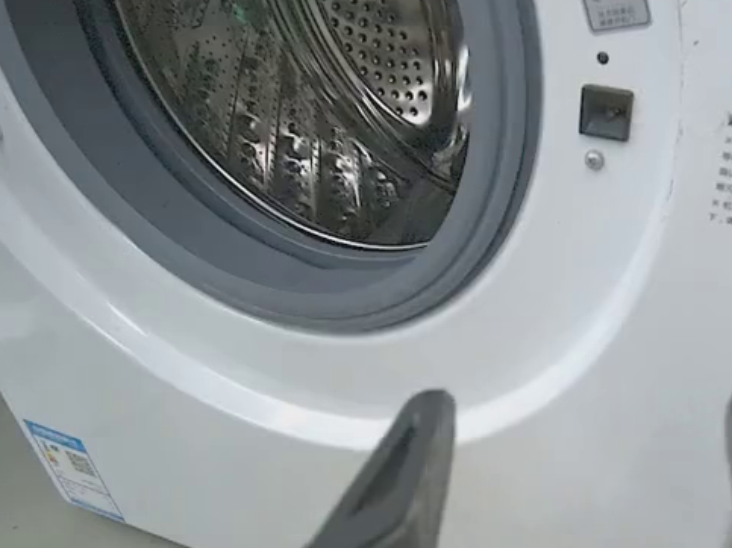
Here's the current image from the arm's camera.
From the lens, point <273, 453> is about 55.5cm away.
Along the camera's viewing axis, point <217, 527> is 66.2cm out.
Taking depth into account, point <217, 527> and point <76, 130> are 33.4cm apart.
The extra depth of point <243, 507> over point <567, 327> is 24.2cm.
